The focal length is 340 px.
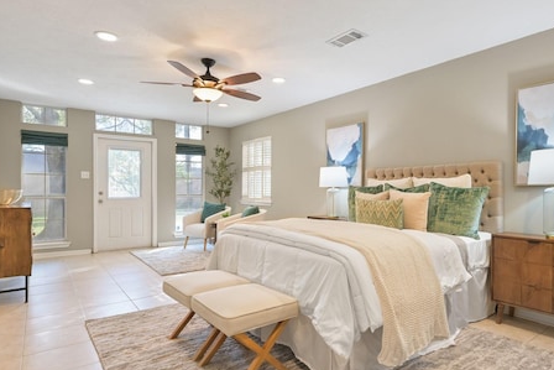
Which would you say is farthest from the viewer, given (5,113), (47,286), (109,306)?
(5,113)

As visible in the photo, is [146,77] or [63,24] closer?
[63,24]

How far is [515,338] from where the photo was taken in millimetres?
2546

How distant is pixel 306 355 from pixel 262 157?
16.0 feet

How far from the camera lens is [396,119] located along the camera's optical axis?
411 centimetres

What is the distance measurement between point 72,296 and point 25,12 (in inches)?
108

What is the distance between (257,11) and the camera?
8.70ft

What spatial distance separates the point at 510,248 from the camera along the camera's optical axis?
2.71m

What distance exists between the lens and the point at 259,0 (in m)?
2.49

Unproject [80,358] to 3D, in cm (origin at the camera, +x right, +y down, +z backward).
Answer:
(-133, 119, -249)

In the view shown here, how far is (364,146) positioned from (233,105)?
238 cm

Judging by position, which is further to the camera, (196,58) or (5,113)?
(5,113)

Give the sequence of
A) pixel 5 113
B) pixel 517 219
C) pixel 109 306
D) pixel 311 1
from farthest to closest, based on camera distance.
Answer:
pixel 5 113 → pixel 109 306 → pixel 517 219 → pixel 311 1

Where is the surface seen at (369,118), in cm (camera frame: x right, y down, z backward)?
(124, -89, -448)

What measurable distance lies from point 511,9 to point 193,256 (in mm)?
5157

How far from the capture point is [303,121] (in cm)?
567

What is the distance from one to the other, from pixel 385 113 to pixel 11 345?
4.21 metres

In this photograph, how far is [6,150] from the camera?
582cm

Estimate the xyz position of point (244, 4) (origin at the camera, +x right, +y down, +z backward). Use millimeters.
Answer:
(-229, -1328, -2555)

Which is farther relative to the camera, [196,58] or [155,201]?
[155,201]

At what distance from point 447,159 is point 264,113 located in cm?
357

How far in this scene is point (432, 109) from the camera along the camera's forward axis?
12.1 ft

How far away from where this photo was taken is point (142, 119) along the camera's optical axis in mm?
6947
